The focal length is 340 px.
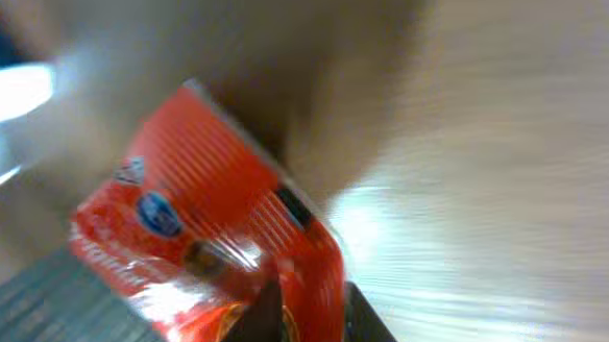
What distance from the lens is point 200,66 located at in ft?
0.50

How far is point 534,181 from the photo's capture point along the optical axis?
0.324 ft

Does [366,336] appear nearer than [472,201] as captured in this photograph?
Yes

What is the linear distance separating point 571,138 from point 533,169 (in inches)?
0.54

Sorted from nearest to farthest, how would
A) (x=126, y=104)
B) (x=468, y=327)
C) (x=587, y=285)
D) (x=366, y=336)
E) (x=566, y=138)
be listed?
(x=366, y=336)
(x=566, y=138)
(x=587, y=285)
(x=468, y=327)
(x=126, y=104)

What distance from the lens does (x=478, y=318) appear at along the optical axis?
0.501 ft

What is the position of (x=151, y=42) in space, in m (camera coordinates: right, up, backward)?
(-0.073, 0.062, -0.163)

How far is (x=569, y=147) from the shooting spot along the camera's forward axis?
0.09 m

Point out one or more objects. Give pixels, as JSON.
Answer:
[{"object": "packet", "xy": [195, 239]}]

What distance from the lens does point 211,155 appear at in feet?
0.40

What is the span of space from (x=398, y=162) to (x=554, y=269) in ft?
0.21

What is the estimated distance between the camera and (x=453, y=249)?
0.13 m

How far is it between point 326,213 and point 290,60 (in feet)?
0.26

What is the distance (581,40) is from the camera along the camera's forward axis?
0.07 m

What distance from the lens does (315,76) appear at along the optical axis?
4.76 inches

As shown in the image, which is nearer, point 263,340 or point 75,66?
point 263,340

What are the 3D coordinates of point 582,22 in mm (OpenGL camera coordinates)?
(60, 32, -72)

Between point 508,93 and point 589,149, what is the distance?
2.5 centimetres
